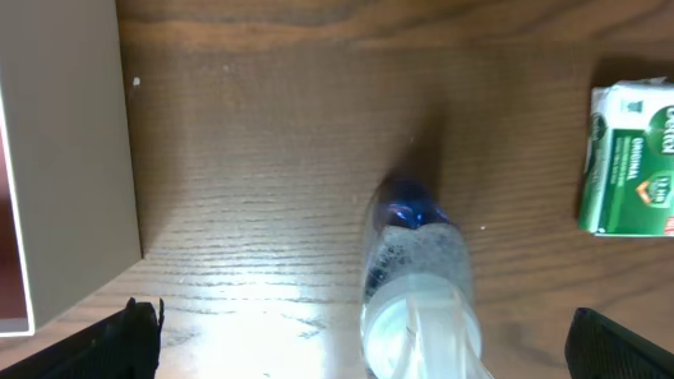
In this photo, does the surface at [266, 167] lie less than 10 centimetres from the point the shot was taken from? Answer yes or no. No.
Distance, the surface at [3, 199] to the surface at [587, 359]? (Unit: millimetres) Straight line: 328 millimetres.
